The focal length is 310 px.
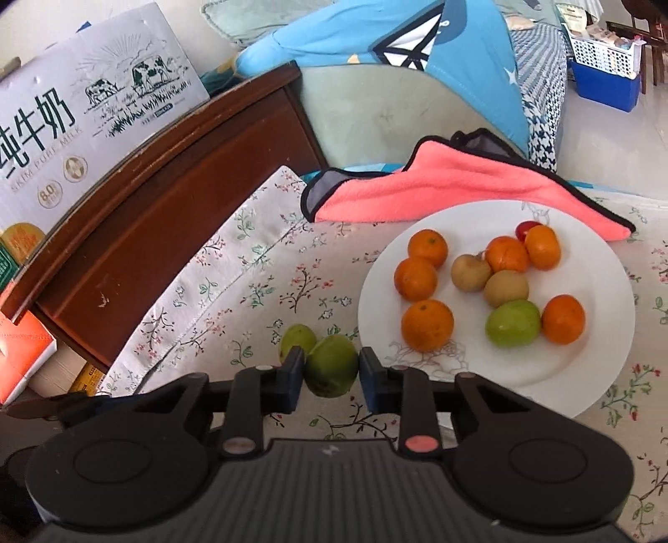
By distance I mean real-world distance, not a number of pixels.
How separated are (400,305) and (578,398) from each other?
141 mm

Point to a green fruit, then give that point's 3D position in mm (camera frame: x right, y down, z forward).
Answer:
[332, 366], at (1, 34, 122)

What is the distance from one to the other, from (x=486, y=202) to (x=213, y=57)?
28.81 inches

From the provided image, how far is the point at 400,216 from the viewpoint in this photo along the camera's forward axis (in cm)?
30.4

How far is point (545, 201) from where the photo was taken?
22.6 centimetres

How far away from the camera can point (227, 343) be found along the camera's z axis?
0.906 feet

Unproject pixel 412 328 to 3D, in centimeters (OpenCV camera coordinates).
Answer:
(5.1, 2.9, 18.5)

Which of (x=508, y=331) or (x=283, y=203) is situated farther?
(x=283, y=203)

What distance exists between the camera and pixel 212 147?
1.131 feet

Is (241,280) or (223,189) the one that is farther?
(223,189)

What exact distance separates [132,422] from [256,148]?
40.4cm

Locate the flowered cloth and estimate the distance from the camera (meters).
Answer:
(234, 293), 0.331 meters

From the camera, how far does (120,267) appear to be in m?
0.297

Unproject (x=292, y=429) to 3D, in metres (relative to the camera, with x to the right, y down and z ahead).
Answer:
(-0.025, 0.102, 0.195)

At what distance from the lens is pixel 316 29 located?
0.308m

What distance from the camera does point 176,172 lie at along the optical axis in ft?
1.046

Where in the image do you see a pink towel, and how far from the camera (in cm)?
(438,192), 28.2 cm

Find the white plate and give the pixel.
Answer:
(600,368)

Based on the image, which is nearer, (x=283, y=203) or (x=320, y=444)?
(x=320, y=444)

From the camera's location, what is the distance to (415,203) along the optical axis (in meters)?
0.293

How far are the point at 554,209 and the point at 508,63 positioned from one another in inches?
6.66
